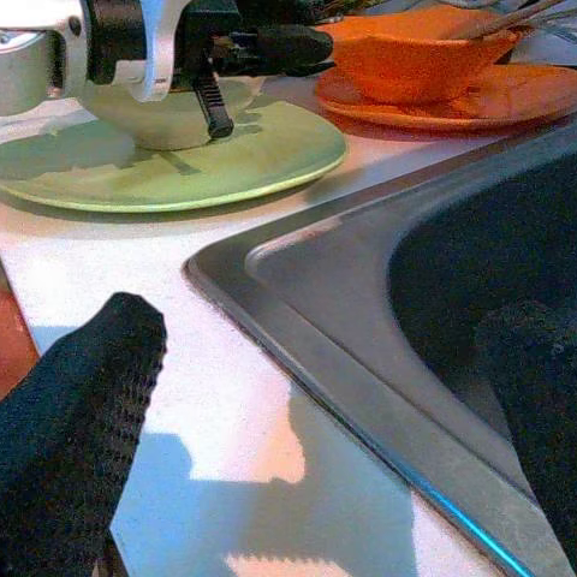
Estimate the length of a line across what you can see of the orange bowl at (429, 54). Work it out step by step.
Actual size ≈ 13.4 cm
Edge pixels: (336, 66), (514, 44)
Size in the image = √((514 - 336)² + (66 - 44)²) = 179 px
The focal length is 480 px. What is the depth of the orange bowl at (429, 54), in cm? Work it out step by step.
Distance = focal length · actual size / size in the image = 480 · 13.4 / 179 = 35.9 cm
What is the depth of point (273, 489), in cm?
12.8
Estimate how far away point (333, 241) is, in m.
0.235
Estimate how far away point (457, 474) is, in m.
0.122
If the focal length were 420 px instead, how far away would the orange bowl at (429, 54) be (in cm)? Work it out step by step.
Distance = focal length · actual size / size in the image = 420 · 13.4 / 179 = 31.4 cm
